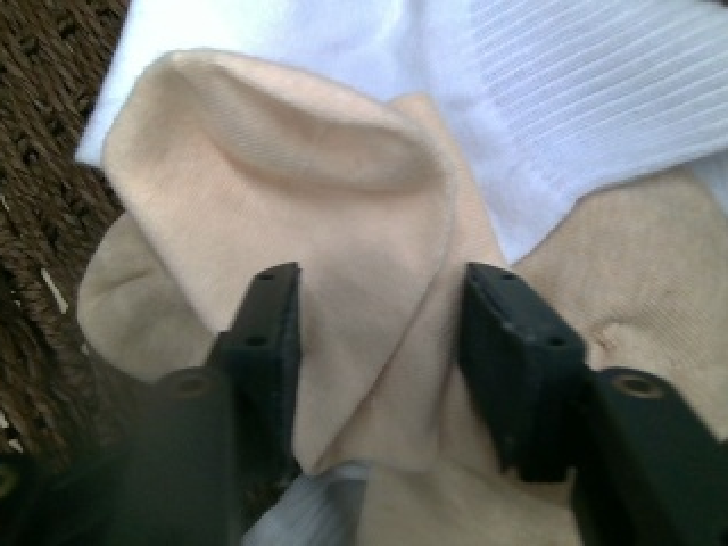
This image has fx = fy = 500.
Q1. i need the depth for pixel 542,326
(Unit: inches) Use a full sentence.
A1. Pixel 542,326 lies at roughly 3.0 in from the camera.

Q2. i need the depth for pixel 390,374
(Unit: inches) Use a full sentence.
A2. Pixel 390,374 lies at roughly 4.3 in from the camera.

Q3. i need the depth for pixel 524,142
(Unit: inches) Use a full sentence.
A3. Pixel 524,142 lies at roughly 4.6 in from the camera.

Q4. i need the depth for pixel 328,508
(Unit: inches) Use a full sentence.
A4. Pixel 328,508 lies at roughly 4.9 in from the camera.

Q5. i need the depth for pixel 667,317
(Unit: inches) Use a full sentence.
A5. Pixel 667,317 lies at roughly 4.1 in from the camera.

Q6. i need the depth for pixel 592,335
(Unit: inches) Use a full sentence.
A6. Pixel 592,335 lies at roughly 4.2 in from the camera.

